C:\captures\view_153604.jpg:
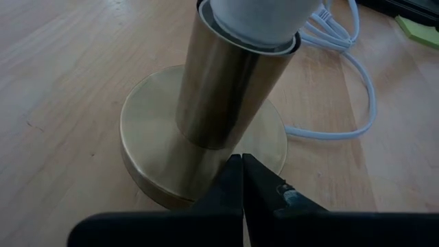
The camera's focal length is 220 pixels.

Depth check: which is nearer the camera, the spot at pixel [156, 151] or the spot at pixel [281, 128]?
The spot at pixel [156, 151], it seems.
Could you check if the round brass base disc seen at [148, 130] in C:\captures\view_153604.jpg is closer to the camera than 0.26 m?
yep
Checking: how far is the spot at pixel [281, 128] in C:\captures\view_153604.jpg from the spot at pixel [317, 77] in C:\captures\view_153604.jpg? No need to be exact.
About 0.11 m.
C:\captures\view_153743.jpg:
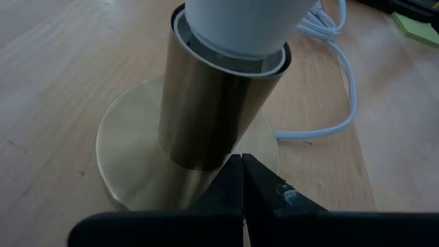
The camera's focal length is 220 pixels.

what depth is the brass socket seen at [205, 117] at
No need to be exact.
About 0.08 m.
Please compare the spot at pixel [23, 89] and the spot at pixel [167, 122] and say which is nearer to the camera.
Closer: the spot at pixel [167, 122]
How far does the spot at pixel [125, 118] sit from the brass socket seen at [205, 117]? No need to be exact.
approx 0.06 m
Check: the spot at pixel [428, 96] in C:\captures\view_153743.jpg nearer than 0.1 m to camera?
nope
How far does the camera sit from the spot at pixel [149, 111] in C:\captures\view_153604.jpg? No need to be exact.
I'd say 0.12 m.
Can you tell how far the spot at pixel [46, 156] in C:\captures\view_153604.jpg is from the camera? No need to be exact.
Maybe 0.11 m.
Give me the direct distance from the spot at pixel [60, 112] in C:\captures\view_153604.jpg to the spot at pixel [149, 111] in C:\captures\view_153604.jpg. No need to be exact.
Close to 0.05 m.
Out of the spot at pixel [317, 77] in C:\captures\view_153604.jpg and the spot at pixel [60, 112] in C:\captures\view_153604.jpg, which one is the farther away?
That's the spot at pixel [317, 77] in C:\captures\view_153604.jpg.
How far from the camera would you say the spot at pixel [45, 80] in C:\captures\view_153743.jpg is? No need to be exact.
Roughly 0.13 m.
